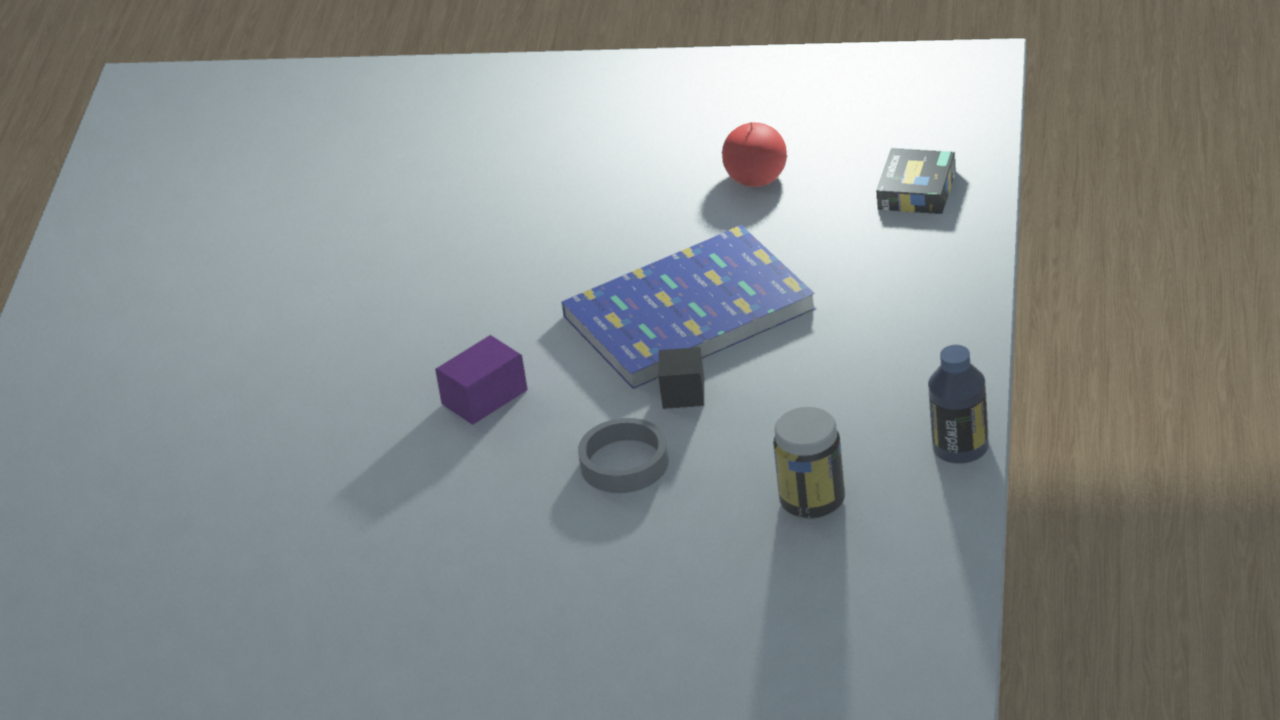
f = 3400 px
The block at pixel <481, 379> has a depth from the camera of 357cm.
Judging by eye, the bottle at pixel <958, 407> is 342cm from the camera.
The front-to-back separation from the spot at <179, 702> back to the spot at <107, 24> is 259cm.
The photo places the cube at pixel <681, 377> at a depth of 355cm.
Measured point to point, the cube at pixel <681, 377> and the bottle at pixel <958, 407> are 31cm apart.
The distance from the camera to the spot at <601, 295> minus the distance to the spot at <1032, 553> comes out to -88cm.
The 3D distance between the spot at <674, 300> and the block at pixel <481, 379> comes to 25cm.
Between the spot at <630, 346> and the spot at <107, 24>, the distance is 251cm.
